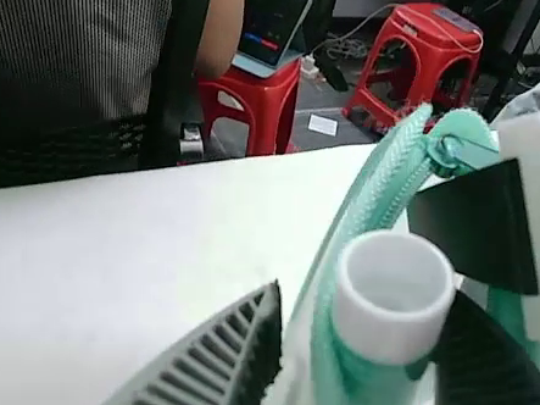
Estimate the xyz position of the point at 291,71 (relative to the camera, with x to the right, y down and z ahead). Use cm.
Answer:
(5.5, -32.7, 136.3)

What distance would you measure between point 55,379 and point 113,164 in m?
0.381

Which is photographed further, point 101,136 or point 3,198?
point 101,136

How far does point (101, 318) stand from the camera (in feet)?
1.150

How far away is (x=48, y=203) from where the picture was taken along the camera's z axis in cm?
41.3

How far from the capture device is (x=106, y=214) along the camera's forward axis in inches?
16.35

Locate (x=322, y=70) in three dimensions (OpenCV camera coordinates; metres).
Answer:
(0.213, -0.538, 2.215)

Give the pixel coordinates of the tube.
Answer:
(393, 283)

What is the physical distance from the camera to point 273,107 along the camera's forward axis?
1.362 metres

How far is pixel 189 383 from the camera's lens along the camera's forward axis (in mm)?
100

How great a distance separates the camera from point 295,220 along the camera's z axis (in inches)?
17.52

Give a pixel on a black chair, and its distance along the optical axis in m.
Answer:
(59,39), 0.490 m

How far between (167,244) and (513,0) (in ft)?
7.792

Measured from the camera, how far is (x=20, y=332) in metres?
0.336

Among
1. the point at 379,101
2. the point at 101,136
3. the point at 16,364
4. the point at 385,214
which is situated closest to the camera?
the point at 385,214

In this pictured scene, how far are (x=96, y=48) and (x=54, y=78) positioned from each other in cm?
4.8

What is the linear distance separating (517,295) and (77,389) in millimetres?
265

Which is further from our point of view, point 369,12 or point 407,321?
point 369,12

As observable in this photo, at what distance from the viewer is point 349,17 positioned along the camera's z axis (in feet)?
8.215
